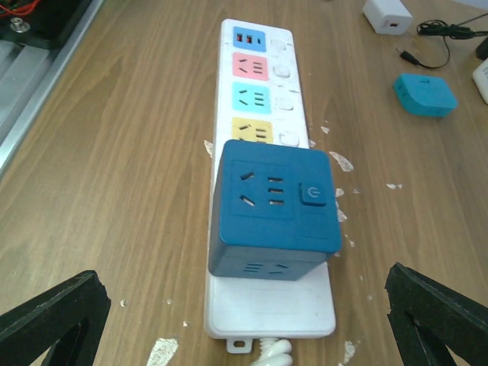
In normalised coordinates running from -1 at the left edge to +1 at the right edge, is the white cube located at x=386, y=15's horizontal coordinate negative or positive?
(A) positive
(B) negative
(A)
Would nudging the white cube located at x=386, y=15 rightward in the camera's view give it more room from the blue block located at x=275, y=228?
(A) no
(B) yes
(B)
Is `depth(the blue block located at x=275, y=228) - depth(the white cube located at x=386, y=15)` negative or positive?
(A) negative
(B) positive
(A)
First claim: the blue square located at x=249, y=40 is not nearer the camera than the power button located at x=313, y=192. Second claim: the power button located at x=313, y=192 is not nearer the camera than the blue square. Which is mistaken, the second claim or the first claim?
(A) the second claim
(B) the first claim
(A)
